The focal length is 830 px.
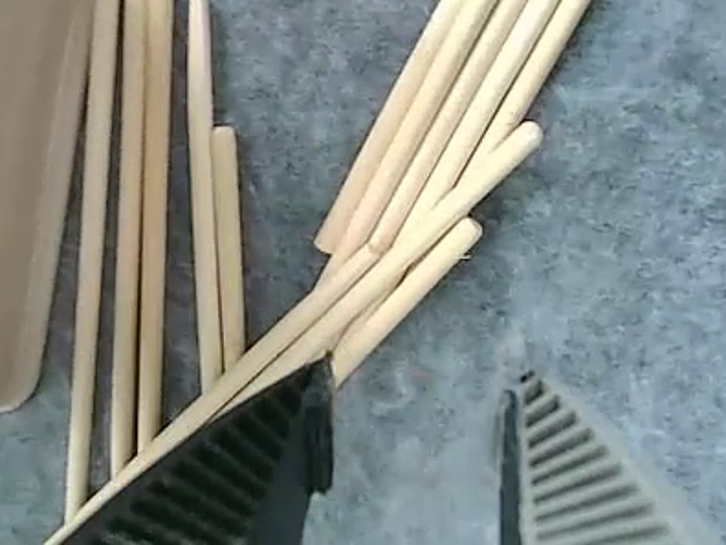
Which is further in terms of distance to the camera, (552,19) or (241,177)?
(241,177)

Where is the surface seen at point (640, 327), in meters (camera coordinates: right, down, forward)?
(0.061, 0.012, 0.184)

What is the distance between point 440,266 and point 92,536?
10.4 centimetres

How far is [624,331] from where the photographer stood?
185 millimetres

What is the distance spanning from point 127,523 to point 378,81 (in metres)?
0.115

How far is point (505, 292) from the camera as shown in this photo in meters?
0.189

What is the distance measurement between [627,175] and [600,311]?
31mm

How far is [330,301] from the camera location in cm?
19.0

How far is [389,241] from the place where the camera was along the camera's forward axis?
0.187 metres

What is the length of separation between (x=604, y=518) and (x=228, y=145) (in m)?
0.126

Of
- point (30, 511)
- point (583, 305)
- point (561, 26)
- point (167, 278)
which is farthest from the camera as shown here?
point (30, 511)

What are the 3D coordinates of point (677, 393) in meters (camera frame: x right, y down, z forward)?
(0.070, 0.027, 0.186)

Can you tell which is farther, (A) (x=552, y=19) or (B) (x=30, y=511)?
(B) (x=30, y=511)

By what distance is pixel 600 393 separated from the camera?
0.190 metres

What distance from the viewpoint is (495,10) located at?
0.166 metres

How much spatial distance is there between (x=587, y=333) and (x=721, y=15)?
7.2 cm

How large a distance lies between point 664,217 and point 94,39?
0.133 metres

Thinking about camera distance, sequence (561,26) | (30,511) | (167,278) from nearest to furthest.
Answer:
(561,26) < (167,278) < (30,511)

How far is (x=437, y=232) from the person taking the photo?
0.179m

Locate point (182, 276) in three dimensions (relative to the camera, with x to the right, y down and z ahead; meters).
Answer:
(-0.045, 0.001, 0.206)

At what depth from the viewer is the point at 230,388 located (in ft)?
0.668

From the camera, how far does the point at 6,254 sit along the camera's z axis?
19.7cm

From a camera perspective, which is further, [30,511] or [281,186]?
[30,511]
